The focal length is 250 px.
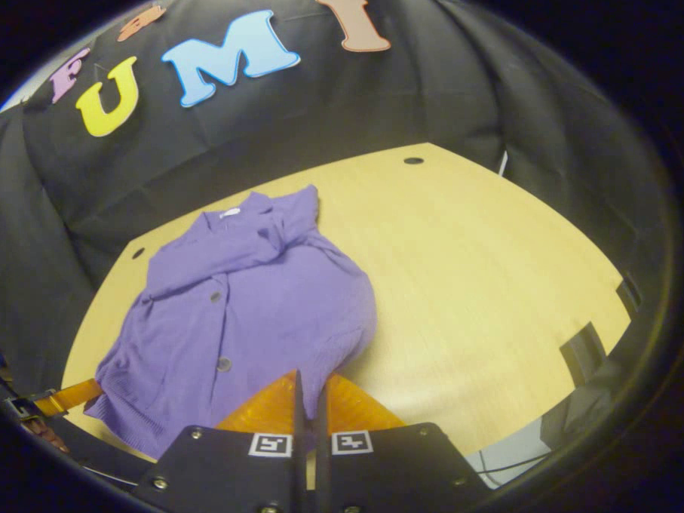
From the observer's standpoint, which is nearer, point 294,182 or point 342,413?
point 342,413

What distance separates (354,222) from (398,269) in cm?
14.9

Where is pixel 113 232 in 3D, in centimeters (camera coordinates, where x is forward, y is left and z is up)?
(61.1, 85.9, 11.7)

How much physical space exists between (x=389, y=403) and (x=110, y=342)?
50.2cm

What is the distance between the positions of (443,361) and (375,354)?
74mm

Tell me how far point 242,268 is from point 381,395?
29.9 cm

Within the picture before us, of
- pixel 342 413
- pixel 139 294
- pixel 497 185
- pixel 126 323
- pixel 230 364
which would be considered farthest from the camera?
pixel 497 185

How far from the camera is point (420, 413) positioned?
17.6 centimetres

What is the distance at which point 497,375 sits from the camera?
0.606ft

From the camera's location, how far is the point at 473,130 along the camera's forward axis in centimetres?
59.7

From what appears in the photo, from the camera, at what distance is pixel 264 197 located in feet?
1.771

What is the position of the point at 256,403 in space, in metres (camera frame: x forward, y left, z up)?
(0.091, 0.039, -0.081)

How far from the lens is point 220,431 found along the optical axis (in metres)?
0.059

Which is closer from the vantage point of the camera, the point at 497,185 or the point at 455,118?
the point at 497,185

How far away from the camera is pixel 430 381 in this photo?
20.1 centimetres

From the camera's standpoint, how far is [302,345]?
10.01 inches

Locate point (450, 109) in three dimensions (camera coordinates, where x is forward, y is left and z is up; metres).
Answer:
(0.565, -0.357, 0.515)

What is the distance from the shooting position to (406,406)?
185 millimetres

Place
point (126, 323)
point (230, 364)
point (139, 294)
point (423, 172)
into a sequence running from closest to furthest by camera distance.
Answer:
1. point (230, 364)
2. point (126, 323)
3. point (139, 294)
4. point (423, 172)

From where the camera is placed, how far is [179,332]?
11.15 inches

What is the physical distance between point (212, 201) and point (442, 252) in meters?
0.671

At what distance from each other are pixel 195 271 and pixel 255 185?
412 mm

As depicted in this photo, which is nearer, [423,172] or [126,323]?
[126,323]
